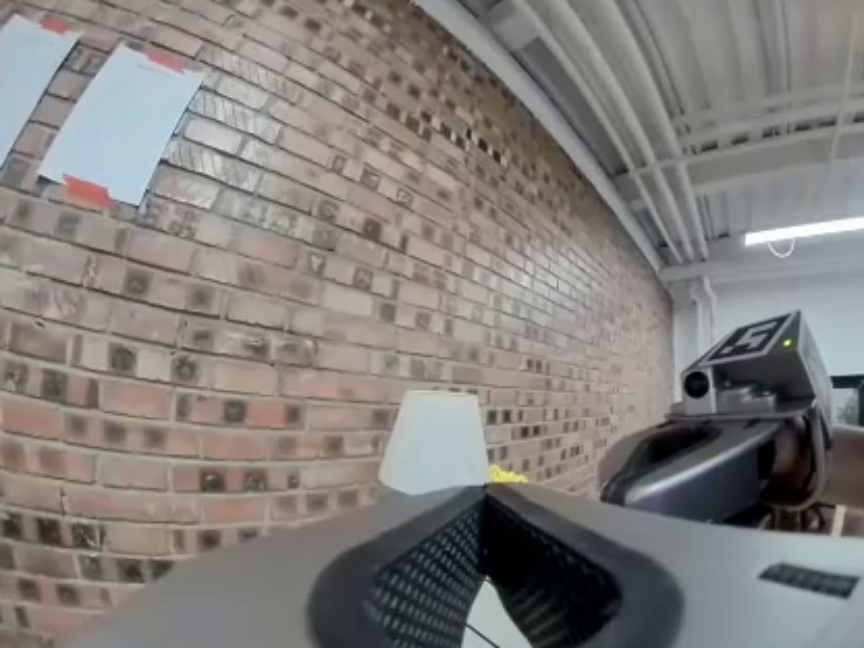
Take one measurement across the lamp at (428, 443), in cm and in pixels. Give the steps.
Real span ≈ 17.2 cm
Edges: (389, 443), (484, 443)
Span in the image = 484 − 389 = 95 px
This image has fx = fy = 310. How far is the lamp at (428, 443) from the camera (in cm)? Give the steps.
Distance from the camera = focal length × real span / span in the image = 310 × 17.2 / 95 = 56.1 cm
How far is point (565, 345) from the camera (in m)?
1.328
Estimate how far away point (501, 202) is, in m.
1.056
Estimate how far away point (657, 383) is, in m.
2.646
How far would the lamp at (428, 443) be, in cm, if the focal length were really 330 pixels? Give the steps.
Distance from the camera = focal length × real span / span in the image = 330 × 17.2 / 95 = 59.7 cm
